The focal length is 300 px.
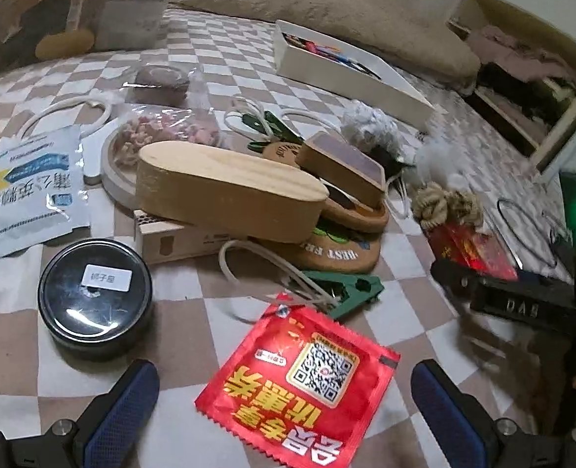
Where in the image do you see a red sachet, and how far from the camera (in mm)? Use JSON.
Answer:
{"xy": [301, 392], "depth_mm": 105}

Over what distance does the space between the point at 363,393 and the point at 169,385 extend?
7.8 centimetres

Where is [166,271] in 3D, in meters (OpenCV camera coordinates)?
(-0.056, 0.016, 0.131)

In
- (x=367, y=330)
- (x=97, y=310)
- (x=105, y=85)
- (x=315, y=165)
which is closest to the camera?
(x=97, y=310)

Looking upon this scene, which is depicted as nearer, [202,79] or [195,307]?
[195,307]

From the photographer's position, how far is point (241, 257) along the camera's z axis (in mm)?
152

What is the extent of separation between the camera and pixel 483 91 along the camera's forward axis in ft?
3.523

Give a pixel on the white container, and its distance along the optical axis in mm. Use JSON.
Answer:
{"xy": [350, 81], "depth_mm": 414}

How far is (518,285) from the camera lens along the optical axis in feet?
0.458

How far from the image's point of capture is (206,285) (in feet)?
0.438

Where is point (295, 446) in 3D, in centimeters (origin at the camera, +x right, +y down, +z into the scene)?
(0.3, 7.7, 9.1)

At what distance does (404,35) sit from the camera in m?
0.838

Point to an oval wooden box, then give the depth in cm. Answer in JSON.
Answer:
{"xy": [232, 195], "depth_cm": 12.4}

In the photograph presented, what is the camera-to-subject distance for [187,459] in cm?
7.9

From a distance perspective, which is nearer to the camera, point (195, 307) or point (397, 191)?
point (195, 307)

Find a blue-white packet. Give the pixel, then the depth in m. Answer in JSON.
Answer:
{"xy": [30, 195], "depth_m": 0.120}

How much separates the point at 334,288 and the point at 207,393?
8.1 cm

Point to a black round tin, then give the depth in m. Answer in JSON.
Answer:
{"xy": [95, 296], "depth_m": 0.095}

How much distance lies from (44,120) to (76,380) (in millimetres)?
216

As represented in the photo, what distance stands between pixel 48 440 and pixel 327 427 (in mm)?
97

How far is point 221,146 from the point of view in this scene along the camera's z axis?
0.631 feet

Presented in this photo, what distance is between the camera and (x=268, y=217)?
0.428 ft
